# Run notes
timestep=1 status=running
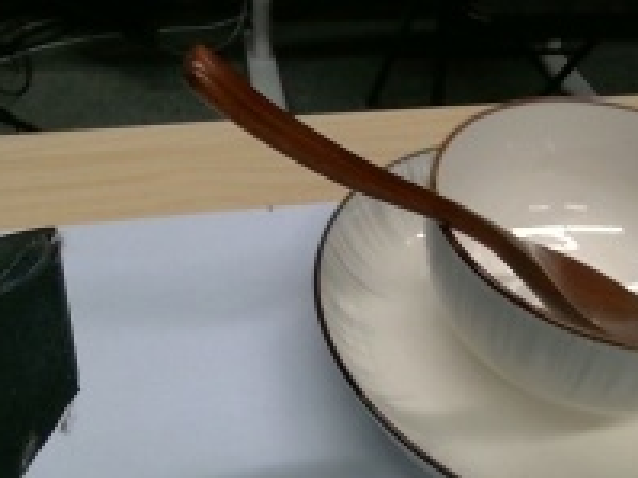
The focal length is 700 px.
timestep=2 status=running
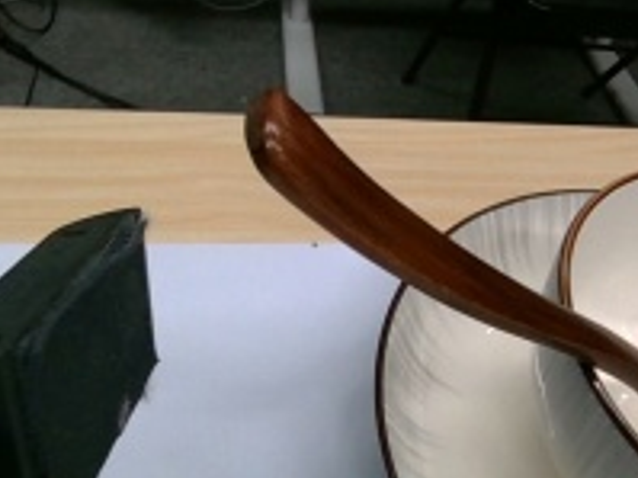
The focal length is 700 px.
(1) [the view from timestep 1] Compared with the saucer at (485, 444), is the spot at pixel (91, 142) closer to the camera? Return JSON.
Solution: {"value": false}
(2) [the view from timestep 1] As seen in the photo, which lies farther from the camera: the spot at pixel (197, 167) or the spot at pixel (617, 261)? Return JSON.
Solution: {"value": "spot at pixel (197, 167)"}
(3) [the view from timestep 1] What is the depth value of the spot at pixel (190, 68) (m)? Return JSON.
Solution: {"value_m": 0.154}
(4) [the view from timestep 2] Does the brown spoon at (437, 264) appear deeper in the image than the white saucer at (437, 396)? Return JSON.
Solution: {"value": false}
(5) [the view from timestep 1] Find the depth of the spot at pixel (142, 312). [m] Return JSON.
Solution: {"value_m": 0.262}
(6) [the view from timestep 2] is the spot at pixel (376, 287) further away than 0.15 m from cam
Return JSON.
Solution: {"value": true}
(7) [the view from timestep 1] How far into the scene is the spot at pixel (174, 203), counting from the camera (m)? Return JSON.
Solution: {"value_m": 0.344}
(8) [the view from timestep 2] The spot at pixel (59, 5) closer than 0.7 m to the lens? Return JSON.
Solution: {"value": false}
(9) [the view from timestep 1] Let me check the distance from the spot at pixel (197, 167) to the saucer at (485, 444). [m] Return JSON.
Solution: {"value_m": 0.213}
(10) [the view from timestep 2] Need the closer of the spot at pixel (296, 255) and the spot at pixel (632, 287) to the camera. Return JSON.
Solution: {"value": "spot at pixel (632, 287)"}
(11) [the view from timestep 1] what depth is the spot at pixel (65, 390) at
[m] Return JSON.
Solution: {"value_m": 0.091}
